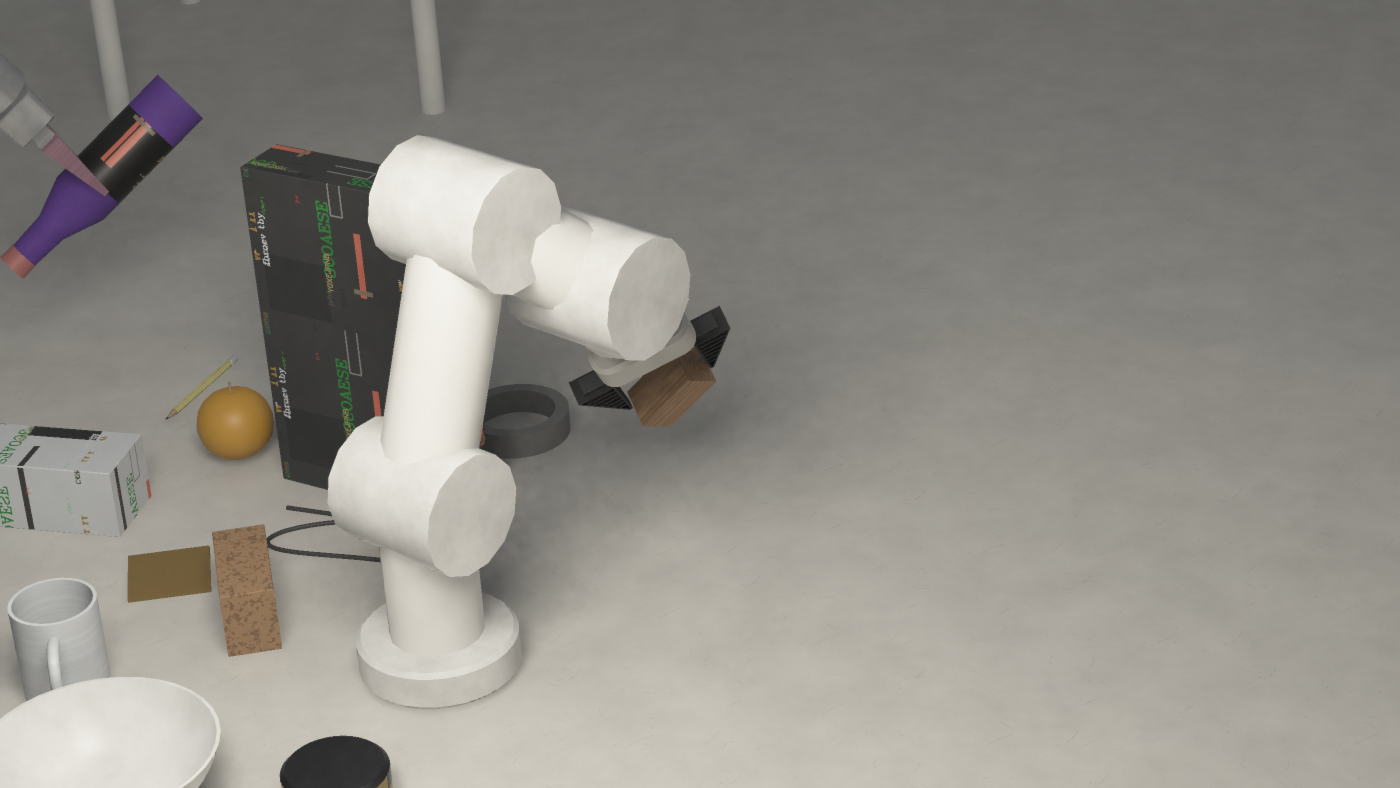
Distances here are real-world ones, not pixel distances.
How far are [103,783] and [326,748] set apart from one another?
0.183m

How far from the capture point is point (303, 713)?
7.678 feet

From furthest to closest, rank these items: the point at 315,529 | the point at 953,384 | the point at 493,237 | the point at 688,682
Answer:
the point at 953,384
the point at 315,529
the point at 688,682
the point at 493,237

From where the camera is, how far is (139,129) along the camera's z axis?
9.036 feet

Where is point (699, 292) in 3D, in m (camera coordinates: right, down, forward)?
(-0.001, -0.104, 2.967)

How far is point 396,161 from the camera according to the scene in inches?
88.54

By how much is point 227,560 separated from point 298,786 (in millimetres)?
306

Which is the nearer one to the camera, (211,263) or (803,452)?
(803,452)

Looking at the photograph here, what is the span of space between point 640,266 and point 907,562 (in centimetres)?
40.2

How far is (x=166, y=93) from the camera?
108.53 inches

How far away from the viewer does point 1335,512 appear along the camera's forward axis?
2.530 metres

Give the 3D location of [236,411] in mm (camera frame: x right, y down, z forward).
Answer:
(-430, 16, 2672)

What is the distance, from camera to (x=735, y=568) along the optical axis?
8.201 feet

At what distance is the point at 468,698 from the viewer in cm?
233.5

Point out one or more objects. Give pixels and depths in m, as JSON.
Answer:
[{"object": "mug", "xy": [57, 635], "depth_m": 2.322}, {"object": "block", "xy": [671, 389], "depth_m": 2.517}]

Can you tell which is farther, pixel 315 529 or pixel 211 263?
pixel 211 263

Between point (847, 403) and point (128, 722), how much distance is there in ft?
2.590

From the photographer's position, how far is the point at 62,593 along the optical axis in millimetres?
2383
